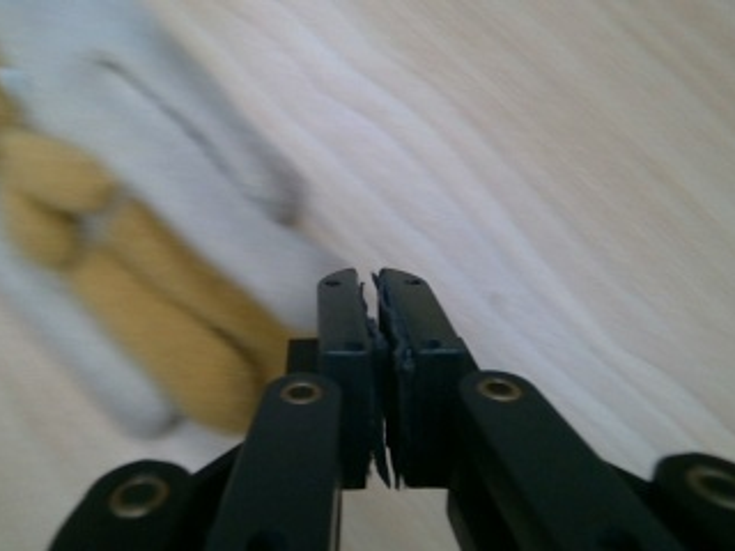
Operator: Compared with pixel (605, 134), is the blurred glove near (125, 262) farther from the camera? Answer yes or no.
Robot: no
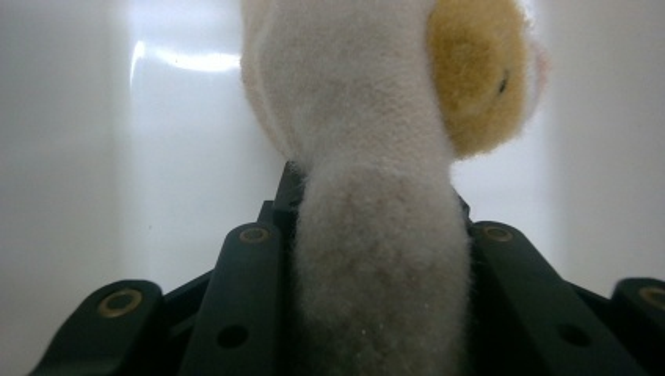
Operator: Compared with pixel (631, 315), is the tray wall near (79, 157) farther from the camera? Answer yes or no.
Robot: yes
